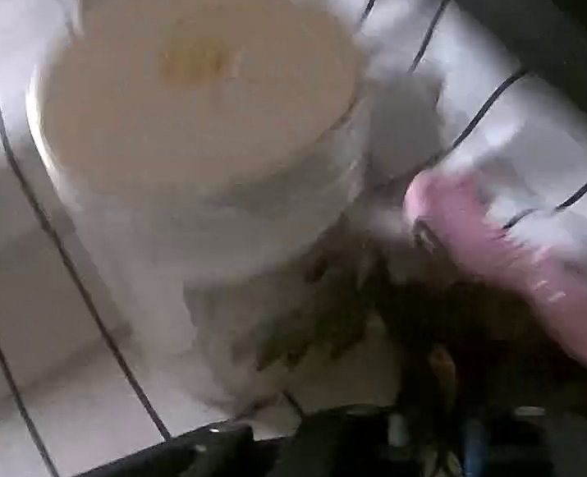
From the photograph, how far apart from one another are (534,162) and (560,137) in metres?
0.014

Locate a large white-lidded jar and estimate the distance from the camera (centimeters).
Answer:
[203, 94], 10.8 centimeters

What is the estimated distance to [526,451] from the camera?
8.2 centimetres

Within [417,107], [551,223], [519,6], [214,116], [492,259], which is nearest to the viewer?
[214,116]

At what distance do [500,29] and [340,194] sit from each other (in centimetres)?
6.1

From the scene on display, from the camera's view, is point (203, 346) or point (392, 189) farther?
point (392, 189)

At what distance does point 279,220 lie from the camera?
112 millimetres

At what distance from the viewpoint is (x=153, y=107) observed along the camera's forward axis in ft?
0.350

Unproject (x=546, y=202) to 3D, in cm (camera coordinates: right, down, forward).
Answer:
(8.5, -1.2, 19.5)

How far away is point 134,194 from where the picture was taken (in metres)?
0.100

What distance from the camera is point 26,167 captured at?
190 mm

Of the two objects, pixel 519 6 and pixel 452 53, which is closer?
pixel 519 6

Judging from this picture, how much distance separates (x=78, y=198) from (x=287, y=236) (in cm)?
4.1

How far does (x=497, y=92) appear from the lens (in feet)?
0.687

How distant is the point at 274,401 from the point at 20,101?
0.128 metres

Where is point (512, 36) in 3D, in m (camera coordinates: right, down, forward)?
(0.051, -0.049, 0.135)

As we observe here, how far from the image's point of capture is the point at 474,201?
0.583 feet

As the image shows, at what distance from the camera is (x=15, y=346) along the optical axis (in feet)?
0.615
